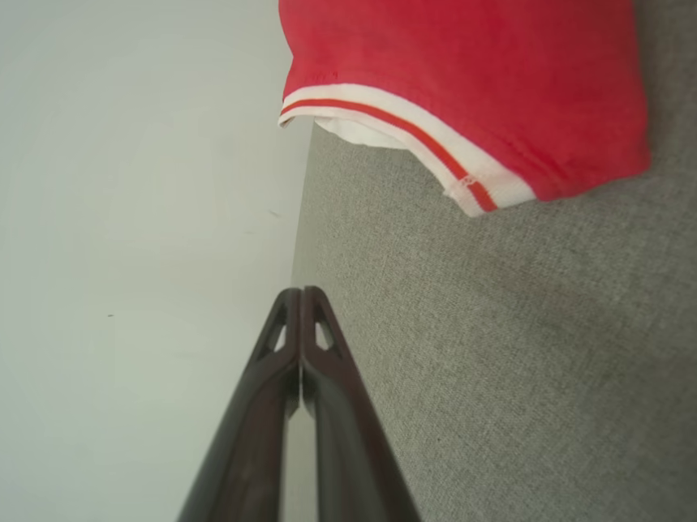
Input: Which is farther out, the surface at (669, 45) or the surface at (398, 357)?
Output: Probably the surface at (398, 357).
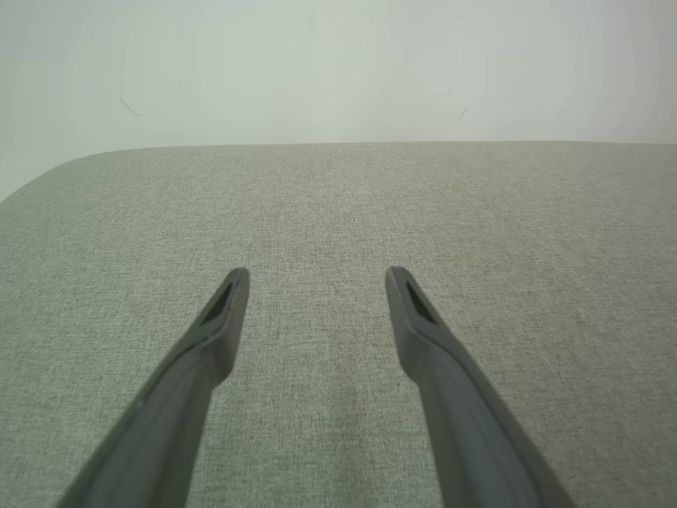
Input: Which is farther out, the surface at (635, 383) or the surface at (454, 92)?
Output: Probably the surface at (454, 92).
